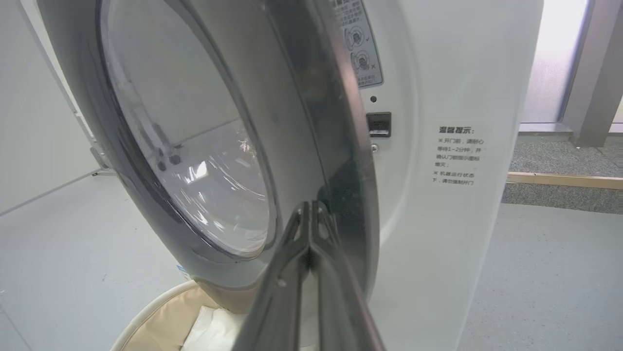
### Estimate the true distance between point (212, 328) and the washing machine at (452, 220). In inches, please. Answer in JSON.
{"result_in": 18.6}

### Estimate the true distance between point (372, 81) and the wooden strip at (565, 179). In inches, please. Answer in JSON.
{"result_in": 34.0}

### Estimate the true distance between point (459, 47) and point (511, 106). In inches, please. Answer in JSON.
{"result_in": 1.9}

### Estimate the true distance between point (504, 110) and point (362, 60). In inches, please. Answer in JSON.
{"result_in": 4.0}

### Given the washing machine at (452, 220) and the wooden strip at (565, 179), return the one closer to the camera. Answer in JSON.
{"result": "washing machine"}

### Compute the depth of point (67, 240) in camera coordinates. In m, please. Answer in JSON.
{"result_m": 1.053}

